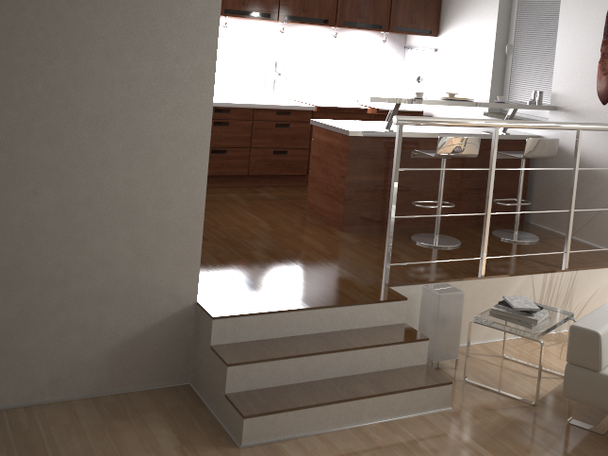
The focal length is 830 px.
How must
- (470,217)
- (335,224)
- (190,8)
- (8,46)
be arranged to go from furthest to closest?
(470,217)
(335,224)
(190,8)
(8,46)

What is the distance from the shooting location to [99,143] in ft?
13.9

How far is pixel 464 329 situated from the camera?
5.57 metres

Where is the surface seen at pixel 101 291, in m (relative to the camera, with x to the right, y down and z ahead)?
(-1.03, 0.31, 4.43)

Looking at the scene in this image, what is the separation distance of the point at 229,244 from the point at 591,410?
8.46 ft

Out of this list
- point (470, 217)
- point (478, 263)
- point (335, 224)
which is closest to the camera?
point (478, 263)

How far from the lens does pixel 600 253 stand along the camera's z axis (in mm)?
6411

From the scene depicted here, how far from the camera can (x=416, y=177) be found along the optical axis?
6669mm

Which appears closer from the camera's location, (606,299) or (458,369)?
(458,369)

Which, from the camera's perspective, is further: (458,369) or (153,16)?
(458,369)

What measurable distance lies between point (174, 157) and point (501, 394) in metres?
2.28

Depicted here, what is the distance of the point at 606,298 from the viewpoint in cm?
612

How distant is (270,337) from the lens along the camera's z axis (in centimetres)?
464

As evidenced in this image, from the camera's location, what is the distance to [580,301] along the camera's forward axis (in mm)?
6002

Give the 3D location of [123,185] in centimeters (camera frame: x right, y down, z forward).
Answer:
(-92, -22, 434)

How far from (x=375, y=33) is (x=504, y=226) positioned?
2849mm

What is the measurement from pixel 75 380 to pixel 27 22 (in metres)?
1.82

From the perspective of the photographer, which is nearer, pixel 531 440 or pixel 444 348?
pixel 531 440

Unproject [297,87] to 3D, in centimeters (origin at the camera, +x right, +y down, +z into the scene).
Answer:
(-8, -146, 856)

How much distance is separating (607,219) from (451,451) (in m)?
3.07

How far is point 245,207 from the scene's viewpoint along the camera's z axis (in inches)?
279

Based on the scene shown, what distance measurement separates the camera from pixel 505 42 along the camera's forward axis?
25.2 ft

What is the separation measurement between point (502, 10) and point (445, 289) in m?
3.59
